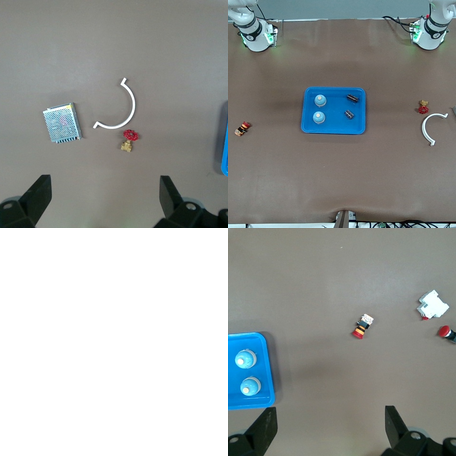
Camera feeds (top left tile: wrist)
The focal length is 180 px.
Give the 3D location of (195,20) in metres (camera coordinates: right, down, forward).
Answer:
(0.258, -0.299, 0.580)

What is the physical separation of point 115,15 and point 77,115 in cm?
35.7

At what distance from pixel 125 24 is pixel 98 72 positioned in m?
0.175

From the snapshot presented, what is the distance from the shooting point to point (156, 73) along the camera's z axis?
2.002 ft

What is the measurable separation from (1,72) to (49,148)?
31.6 centimetres

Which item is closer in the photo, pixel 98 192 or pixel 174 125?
pixel 174 125

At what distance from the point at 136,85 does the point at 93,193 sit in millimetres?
431

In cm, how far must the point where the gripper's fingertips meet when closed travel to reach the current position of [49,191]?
4.7

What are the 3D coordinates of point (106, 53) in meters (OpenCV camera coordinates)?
(-0.024, -0.200, 0.614)

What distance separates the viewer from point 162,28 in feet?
1.939

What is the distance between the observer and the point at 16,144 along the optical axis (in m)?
0.681

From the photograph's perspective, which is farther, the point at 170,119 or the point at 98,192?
the point at 98,192

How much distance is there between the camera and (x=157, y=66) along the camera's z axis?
607 millimetres

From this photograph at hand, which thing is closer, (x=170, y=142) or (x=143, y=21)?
(x=143, y=21)

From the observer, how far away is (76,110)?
64.6 centimetres

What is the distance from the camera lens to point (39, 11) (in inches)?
24.11

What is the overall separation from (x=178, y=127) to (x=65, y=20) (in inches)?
20.58

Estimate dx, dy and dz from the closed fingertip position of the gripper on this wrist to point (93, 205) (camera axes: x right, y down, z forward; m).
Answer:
(-0.069, 0.281, 0.528)

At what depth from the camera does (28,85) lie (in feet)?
2.124

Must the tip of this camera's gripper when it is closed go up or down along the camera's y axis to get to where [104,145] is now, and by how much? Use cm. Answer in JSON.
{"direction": "down", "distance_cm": 4.7}

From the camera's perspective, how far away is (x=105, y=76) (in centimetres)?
62.4

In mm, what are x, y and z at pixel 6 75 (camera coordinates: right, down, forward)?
(-377, -136, 648)

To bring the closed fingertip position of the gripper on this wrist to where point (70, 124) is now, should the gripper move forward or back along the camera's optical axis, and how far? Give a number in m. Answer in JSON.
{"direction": "forward", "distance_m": 0.455}

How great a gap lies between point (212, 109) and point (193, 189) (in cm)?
29.4

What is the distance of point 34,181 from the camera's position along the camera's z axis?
0.696m
